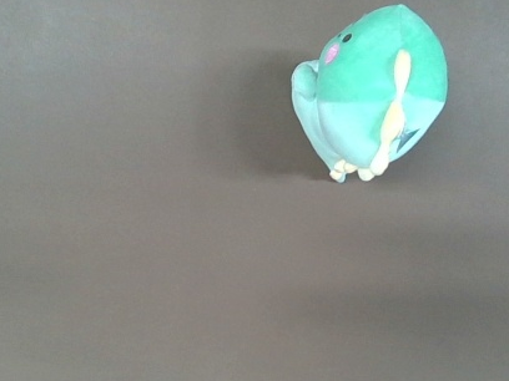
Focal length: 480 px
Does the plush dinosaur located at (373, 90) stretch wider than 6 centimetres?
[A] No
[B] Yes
[B] Yes
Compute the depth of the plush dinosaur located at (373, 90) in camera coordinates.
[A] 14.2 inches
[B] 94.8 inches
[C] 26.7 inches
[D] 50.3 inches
[A] 14.2 inches
